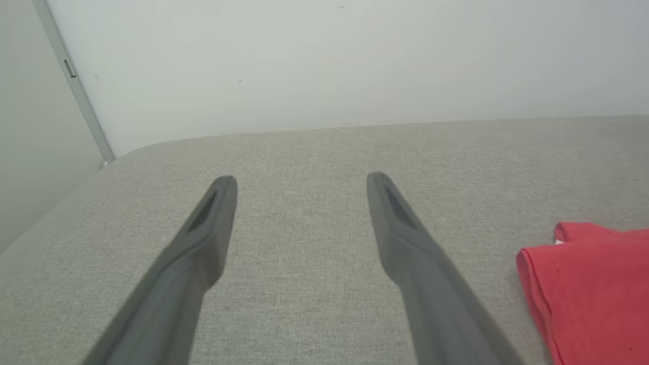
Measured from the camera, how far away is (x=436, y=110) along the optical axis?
0.652 meters

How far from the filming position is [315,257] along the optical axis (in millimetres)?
270

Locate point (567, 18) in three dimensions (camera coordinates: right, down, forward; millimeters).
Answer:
(422, -284, 547)

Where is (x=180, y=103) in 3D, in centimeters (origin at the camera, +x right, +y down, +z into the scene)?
(-30.3, -16.8, 68.2)

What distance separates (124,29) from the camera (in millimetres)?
604

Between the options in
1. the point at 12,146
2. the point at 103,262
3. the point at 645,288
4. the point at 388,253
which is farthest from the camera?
the point at 12,146

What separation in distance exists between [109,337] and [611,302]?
250 millimetres

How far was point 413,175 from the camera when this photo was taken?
1.162 ft

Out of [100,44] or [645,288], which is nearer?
[645,288]

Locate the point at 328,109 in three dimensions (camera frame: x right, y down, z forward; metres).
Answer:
(0.009, -0.150, 0.666)

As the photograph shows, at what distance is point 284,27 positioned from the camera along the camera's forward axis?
587 millimetres

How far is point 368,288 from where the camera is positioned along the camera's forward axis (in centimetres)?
24.3

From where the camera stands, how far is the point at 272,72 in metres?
0.633

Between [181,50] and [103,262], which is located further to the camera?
[181,50]

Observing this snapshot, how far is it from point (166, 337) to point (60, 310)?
10.55 inches

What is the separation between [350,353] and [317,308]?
37mm

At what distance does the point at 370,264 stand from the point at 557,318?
0.120 meters

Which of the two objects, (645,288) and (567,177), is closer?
(645,288)

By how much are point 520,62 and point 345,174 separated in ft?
1.501

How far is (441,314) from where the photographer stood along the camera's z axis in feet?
0.218

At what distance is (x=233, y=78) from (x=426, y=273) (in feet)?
2.126

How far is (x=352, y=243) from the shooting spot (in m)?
0.278

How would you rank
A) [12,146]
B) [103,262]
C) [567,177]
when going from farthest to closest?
1. [12,146]
2. [567,177]
3. [103,262]
